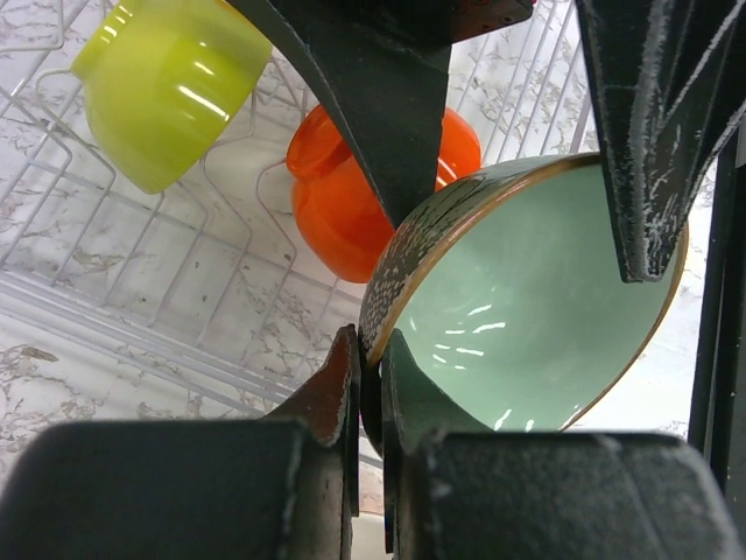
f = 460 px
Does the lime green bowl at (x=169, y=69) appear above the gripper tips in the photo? Yes.
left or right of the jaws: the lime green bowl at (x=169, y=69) My answer: left.
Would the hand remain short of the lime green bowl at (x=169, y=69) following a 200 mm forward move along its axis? No.
